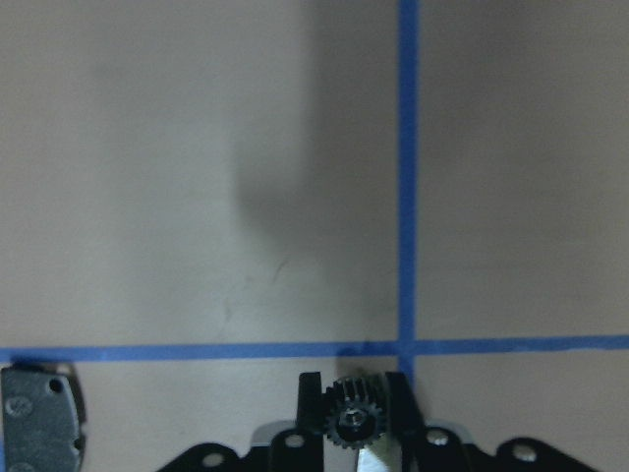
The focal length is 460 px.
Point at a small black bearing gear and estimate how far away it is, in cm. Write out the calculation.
Position in the image: (355, 405)
Endpoints: (326, 413), (384, 413)
Size in pixels = 384 - 326 = 58 px
Physical size: about 1.7 cm
Depth = focal length * physical size / size in pixels = 460 * 1.7 / 58 = 13.5 cm
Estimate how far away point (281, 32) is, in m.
0.20
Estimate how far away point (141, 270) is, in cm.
22.4
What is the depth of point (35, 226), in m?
0.21
